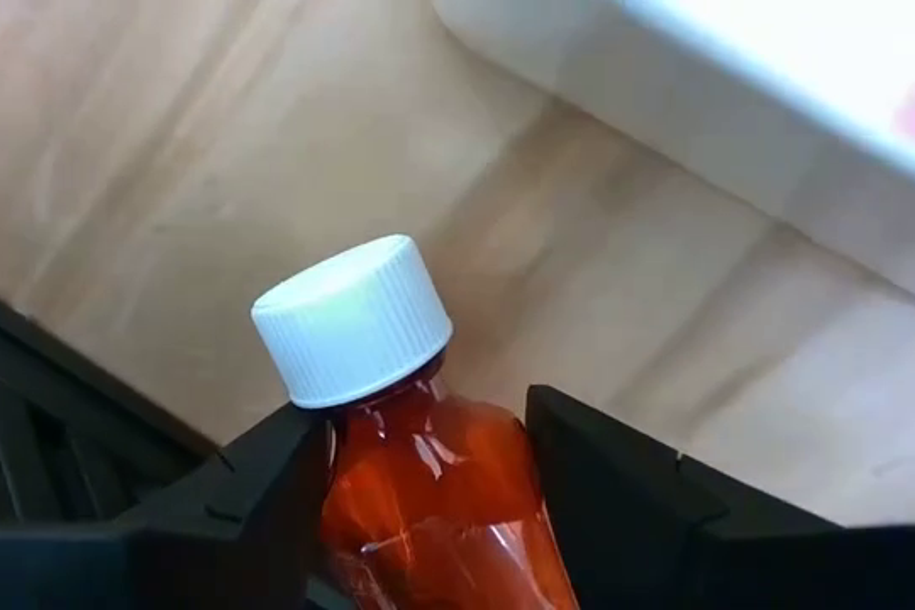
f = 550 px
(1) So is the white cap left of the fingers, or right of them?
Solution: Left.
(2) does the red bottle fall within 10 mm of gripper tips
Return a boolean.
Solution: False
(3) vertical distance from gripper axis to the white cap (gripper frame)?
Solution: Up 25 mm.
